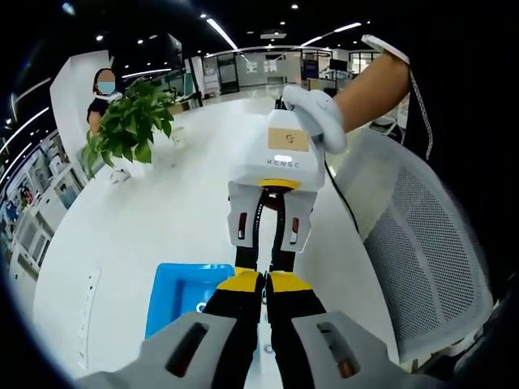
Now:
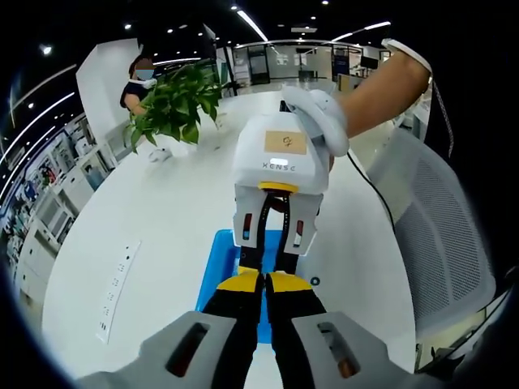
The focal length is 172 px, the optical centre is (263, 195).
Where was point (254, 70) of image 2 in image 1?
[223, 79]
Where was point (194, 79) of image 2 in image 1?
[146, 93]
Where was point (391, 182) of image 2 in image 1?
[360, 190]
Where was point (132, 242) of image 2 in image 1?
[95, 271]
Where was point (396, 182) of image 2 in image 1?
[365, 190]
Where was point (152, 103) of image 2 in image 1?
[106, 123]
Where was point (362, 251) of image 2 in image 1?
[325, 277]
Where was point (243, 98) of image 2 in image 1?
[211, 108]
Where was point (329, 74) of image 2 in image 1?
[298, 79]
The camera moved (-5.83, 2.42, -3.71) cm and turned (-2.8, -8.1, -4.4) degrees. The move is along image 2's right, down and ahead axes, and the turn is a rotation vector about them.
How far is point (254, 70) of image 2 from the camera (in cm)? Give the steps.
Same point in image 1: (223, 79)
Lens distortion: too large to triangulate
Estimated depth ≈ 520.7 cm
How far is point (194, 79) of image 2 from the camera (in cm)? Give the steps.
Same point in image 1: (146, 93)
Lens distortion: too large to triangulate
Estimated depth ≈ 46.7 cm
